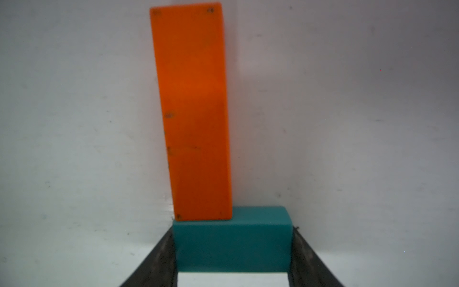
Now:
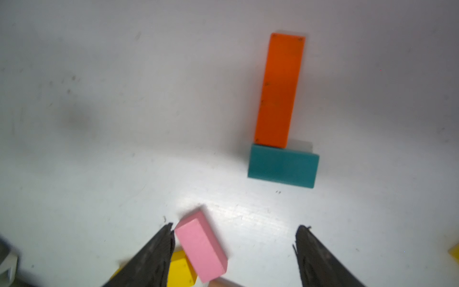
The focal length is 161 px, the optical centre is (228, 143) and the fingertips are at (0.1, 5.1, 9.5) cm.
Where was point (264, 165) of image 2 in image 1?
[202, 255]
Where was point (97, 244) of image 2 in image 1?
out of view
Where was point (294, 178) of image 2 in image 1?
[254, 264]
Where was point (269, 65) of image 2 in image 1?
[163, 79]
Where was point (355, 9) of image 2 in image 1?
out of view
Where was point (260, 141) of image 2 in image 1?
[185, 217]
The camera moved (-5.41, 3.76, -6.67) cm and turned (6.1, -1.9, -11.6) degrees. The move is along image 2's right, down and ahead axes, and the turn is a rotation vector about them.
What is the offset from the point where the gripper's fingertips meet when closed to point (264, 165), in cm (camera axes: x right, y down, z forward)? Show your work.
Same point in image 1: (202, 255)
Lens distortion: small
Corrected for the turn = (202, 255) rotated by (-6.1, 1.9, 11.6) degrees = (180, 274)
Disparity in y = 274 - 165 = 109 px
Pixels from centre = 274 - 143 = 131 px
Depth = (focal length * move down - pixels from centre * move ahead) / disparity = (161 * 3.76 - 131 * (-6.67)) / 109 = (605.36 - (-873.77)) / 109 = 1479.13 / 109 = 13.6 cm
Right of the camera = (x - centre x) * depth / focal length = (264 - 228) * 13.6 / 161 = 3.0 cm
Down from the camera = (y - centre y) * depth / focal length = (165 - 143) * 13.6 / 161 = 1.9 cm
Offset = (right, down, depth) - fingertips = (3.0, 1.9, 13.6) - (0.1, 5.1, 9.5) = (2.9, -3.2, 4.1) cm
Would closing now pinch that exact spot? no
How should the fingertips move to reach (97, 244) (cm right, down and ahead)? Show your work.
Same point in image 1: out of view, so can't triangulate
Depth ~ 17.6 cm
Right of the camera ~ -14.4 cm
Down from the camera ~ 10.4 cm
Offset = (right, down, depth) - fingertips = (-14.4, 10.4, 17.6) - (0.1, 5.1, 9.5) = (-14.5, 5.3, 8.1) cm
Would closing now pinch that exact spot? no
